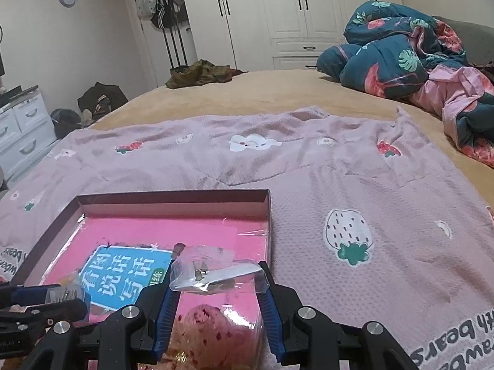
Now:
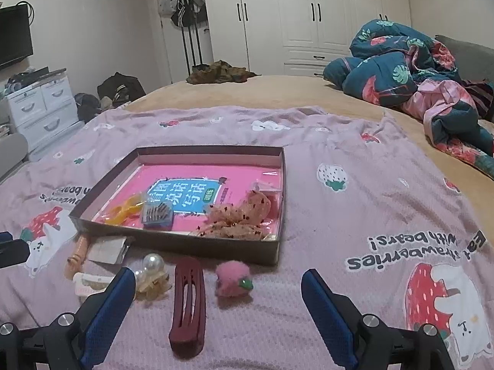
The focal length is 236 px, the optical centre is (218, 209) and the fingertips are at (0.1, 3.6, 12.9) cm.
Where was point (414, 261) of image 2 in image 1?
out of view
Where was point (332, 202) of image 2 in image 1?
[348, 289]
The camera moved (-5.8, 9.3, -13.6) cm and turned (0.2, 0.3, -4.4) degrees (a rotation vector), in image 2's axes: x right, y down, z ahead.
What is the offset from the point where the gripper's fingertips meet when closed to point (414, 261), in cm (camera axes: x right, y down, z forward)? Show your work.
In image 1: out of view, so can't triangulate
Estimated depth ≈ 20.9 cm
Right of the camera ≈ 24.1 cm
Down from the camera ≈ 6.3 cm
From the fingertips = (right, down, depth) - fingertips = (24.1, 6.3, 20.9) - (0.1, 3.6, 12.9) = (24.0, 2.7, 8.0) cm
Would closing now pinch that exact spot? no
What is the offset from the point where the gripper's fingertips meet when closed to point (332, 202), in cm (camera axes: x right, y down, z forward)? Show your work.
In image 1: (348, 289)
Lens distortion: too large to triangulate
Estimated depth ≈ 31.4 cm
Right of the camera ≈ 16.6 cm
Down from the camera ≈ -1.0 cm
From the fingertips = (right, down, depth) - fingertips = (16.6, -1.0, 31.4) - (0.1, 3.6, 12.9) = (16.5, -4.6, 18.5) cm
Would closing now pinch that exact spot? no
